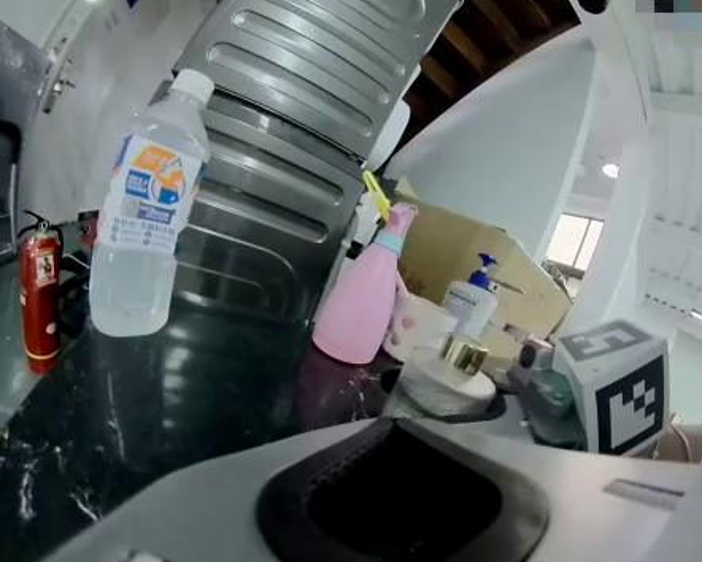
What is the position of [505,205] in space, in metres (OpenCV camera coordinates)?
(0.784, -0.411, 1.060)

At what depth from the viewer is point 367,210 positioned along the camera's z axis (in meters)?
1.206

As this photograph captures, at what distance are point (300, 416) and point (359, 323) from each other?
0.415 feet

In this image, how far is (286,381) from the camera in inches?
7.68

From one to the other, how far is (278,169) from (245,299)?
29.8cm

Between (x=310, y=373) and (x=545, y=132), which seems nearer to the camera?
(x=310, y=373)

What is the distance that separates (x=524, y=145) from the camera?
1.022 metres

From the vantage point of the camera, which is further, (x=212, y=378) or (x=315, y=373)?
(x=315, y=373)

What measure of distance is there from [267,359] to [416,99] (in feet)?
6.915

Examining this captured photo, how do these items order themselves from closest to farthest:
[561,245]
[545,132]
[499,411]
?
[499,411]
[545,132]
[561,245]

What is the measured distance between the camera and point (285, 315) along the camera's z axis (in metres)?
0.598

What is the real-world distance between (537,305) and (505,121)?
1329 millimetres

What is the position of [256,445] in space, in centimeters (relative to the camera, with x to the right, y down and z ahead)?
(-6.0, 9.6, 12.3)

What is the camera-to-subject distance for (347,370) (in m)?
0.249

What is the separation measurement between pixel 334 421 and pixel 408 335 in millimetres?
177

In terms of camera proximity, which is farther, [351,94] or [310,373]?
[351,94]

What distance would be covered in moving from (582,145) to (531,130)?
306 mm

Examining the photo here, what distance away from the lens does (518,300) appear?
1.652ft

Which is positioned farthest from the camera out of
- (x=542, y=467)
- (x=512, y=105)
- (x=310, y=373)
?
(x=512, y=105)

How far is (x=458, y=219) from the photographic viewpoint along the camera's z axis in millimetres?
543

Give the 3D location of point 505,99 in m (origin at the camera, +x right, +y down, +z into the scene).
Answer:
(0.972, -1.264, 1.202)

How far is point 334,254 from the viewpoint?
603mm

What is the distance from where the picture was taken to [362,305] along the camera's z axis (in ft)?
0.872
